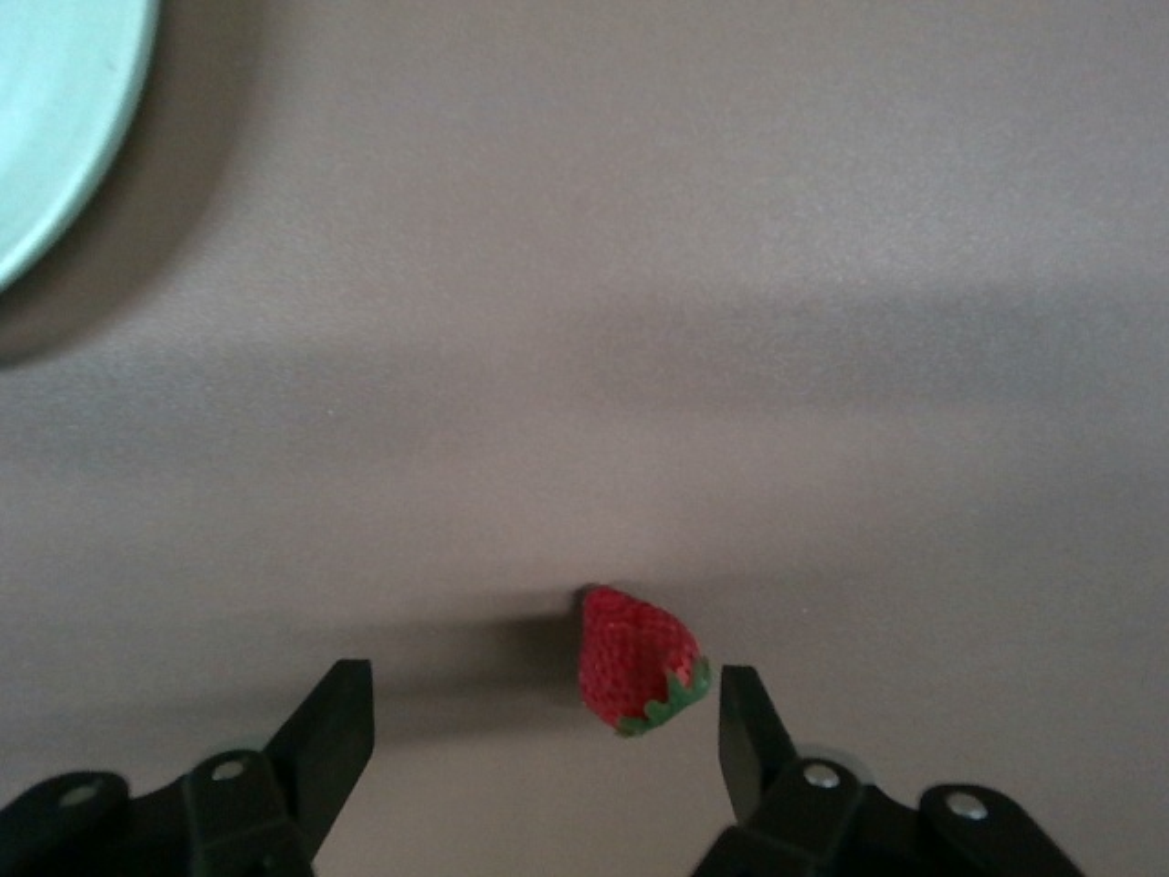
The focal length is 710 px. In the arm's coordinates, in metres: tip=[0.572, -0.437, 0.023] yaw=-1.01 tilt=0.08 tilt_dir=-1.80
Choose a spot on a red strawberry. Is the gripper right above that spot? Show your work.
Red strawberry: at (643, 665)
Where the gripper would land: (546, 660)
Error right in the image ≈ 0.023 m
Error up in the image ≈ 0.010 m
Image right, in the arm's axes = (cos(yaw), sin(yaw)) = (cos(-1.01), sin(-1.01)) = (0.532, -0.847)
Image up, in the arm's axes = (-sin(yaw), cos(yaw)) = (0.847, 0.532)
Move = error right × image right + error up × image up = 0.023 × (0.532, -0.847) + 0.010 × (0.847, 0.532) = (0.021, -0.014) m
New position = tip + move = (0.572, -0.437) + (0.021, -0.014) = (0.593, -0.451) m
Length of the move = √(0.021² + (-0.014)²) = 0.025 m
Lined up (within 0.02 m)? 0.025 ≥ 0.02, so no
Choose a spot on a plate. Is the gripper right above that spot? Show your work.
Plate: at (75, 55)
Where the gripper would land: (546, 660)
Error right in the image ≈ -0.095 m
Error up in the image ≈ 0.147 m
Image right, in the arm's axes = (cos(yaw), sin(yaw)) = (cos(-1.01), sin(-1.01)) = (0.532, -0.847)
Image up, in the arm's axes = (-sin(yaw), cos(yaw)) = (0.847, 0.532)
Move = error right × image right + error up × image up = -0.095 × (0.532, -0.847) + 0.147 × (0.847, 0.532) = (0.074, 0.159) m
New position = tip + move = (0.572, -0.437) + (0.074, 0.159) = (0.646, -0.278) m
Length of the move = √(0.074² + 0.159²) = 0.175 m
Lined up (within 0.02 m)? 0.175 ≥ 0.02, so no
